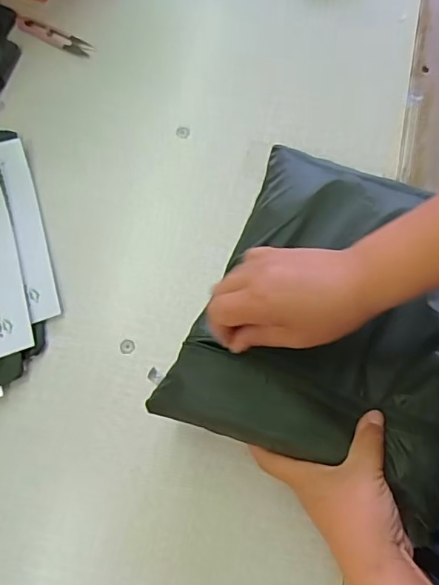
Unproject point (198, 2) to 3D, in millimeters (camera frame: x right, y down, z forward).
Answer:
(-25, -347, 584)

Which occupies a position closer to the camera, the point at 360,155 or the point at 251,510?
the point at 251,510

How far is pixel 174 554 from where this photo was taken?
0.419 meters

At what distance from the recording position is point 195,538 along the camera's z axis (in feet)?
1.379

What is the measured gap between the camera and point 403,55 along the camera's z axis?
0.562 metres

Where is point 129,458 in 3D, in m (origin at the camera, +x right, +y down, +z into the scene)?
(-0.082, 0.152, 0.445)

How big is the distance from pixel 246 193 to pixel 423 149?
0.201 meters

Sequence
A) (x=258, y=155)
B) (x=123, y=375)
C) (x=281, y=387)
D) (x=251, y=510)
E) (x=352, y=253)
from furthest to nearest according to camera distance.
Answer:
(x=258, y=155)
(x=123, y=375)
(x=251, y=510)
(x=281, y=387)
(x=352, y=253)

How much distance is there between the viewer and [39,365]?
484 millimetres

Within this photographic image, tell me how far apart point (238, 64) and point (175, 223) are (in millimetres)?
210

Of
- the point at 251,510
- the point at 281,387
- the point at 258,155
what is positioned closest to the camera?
the point at 281,387

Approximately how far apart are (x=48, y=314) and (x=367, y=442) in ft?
1.084

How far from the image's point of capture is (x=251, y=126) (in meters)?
0.543

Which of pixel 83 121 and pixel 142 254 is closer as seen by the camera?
pixel 142 254

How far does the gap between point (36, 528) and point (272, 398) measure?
253 millimetres

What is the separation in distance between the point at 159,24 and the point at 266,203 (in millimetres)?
282

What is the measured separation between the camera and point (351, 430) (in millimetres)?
363

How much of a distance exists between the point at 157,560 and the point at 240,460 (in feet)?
0.356

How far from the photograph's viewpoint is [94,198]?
21.09 inches

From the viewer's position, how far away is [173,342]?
0.477m

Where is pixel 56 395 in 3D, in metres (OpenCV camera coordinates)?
(-0.155, 0.099, 0.473)

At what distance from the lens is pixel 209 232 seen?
1.680ft

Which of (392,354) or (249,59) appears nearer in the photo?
(392,354)
